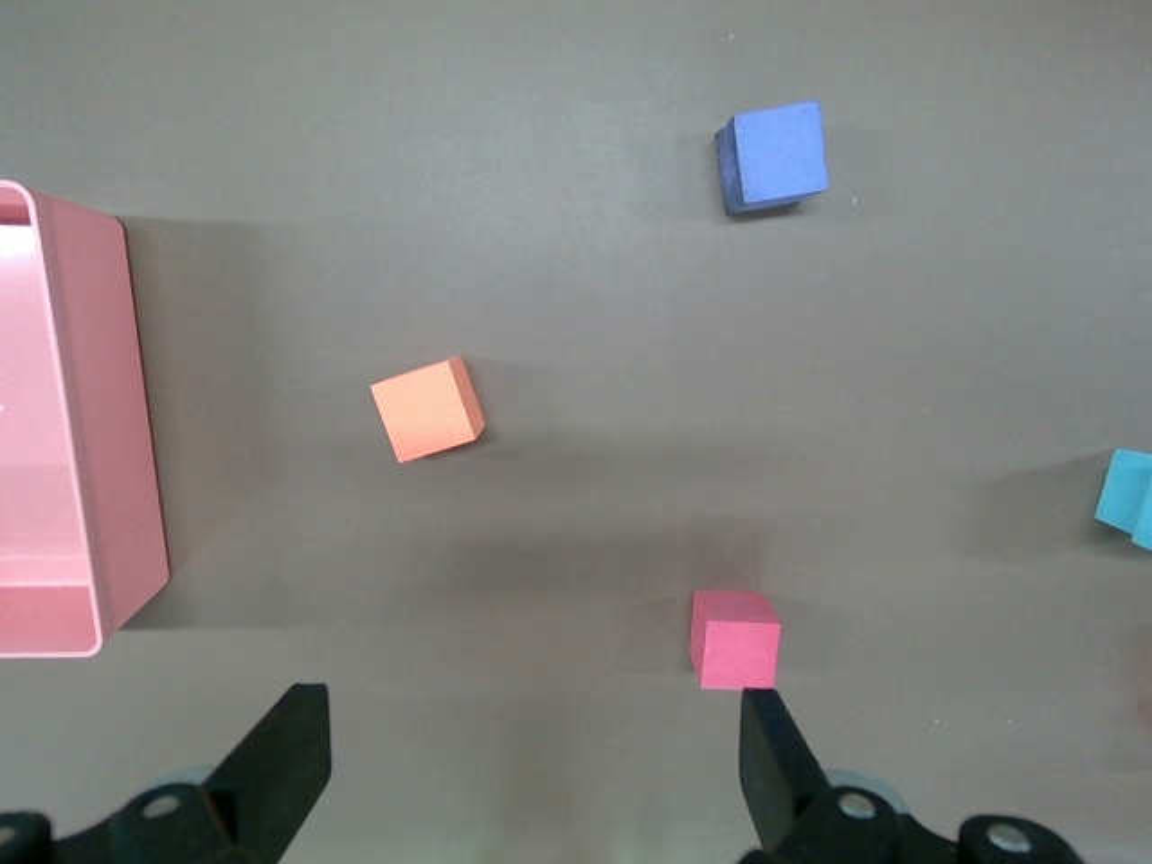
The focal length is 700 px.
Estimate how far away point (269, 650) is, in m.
0.60
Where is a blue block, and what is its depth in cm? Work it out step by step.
Position in the image: (769, 152)
Edge pixels: (764, 110), (780, 206)
Span in pixels = sqrt((780 - 764)^2 + (206 - 110)^2) = 97 px
True span: about 6.3 cm
Depth = focal length * true span / span in pixels = 700 * 6.3 / 97 = 45.5 cm
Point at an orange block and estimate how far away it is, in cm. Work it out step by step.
Position in the image: (429, 409)
Edge pixels: (416, 370), (442, 448)
Span in pixels = sqrt((442 - 416)^2 + (448 - 370)^2) = 82 px
True span: about 5.9 cm
Depth = focal length * true span / span in pixels = 700 * 5.9 / 82 = 50.4 cm
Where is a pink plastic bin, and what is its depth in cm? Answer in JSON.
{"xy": [62, 531], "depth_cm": 57.4}
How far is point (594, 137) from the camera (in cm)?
52.0
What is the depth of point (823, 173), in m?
0.47
